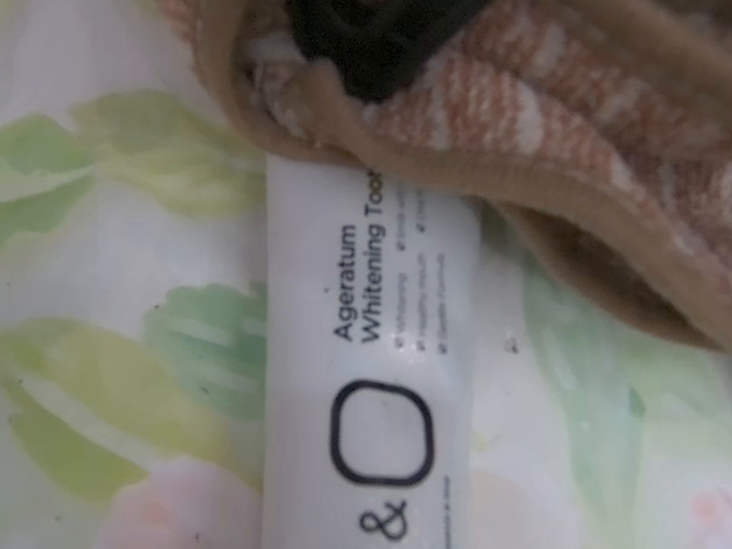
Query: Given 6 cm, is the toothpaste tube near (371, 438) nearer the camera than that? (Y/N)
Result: N
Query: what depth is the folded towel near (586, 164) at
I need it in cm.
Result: Maybe 8.0 cm.
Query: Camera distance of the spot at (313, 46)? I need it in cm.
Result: Looks like 8.4 cm.
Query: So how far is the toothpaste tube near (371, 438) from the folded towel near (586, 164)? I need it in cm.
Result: I get 4.5 cm.
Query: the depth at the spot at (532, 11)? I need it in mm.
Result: I'd estimate 80 mm.
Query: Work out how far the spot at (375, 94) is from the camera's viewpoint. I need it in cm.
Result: The depth is 8.5 cm.
